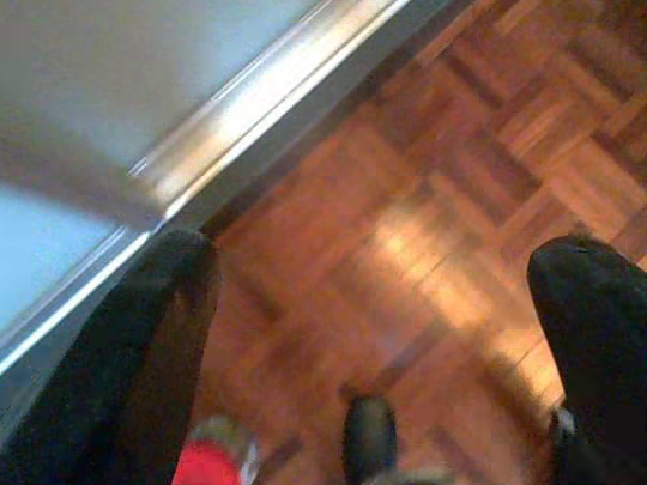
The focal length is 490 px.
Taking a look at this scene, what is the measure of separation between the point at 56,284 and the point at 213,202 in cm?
20.5

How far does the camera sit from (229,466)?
555 mm

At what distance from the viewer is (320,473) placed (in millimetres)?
648

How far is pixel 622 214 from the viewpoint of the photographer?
0.693 meters

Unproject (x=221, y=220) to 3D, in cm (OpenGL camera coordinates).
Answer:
(-14.3, 3.0, -67.4)

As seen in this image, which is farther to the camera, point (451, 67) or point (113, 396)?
point (451, 67)

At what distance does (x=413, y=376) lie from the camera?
65.7 cm

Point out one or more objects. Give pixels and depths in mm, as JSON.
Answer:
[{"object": "parquet floor", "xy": [457, 222], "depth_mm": 689}, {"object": "metal floor track", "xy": [279, 79], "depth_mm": 602}]

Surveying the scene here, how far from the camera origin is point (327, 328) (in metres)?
0.666

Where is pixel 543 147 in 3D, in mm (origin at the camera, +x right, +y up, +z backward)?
(327, 141, -706)

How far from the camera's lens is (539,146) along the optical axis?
70.7 cm

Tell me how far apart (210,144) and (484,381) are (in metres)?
0.481

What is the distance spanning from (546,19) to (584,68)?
0.096 meters

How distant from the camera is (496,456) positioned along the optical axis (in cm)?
64.4

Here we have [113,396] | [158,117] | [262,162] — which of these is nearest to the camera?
[113,396]

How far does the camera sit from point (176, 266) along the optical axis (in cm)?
8.3

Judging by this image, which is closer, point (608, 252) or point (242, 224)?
point (608, 252)

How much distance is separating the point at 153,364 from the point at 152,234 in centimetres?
56.8
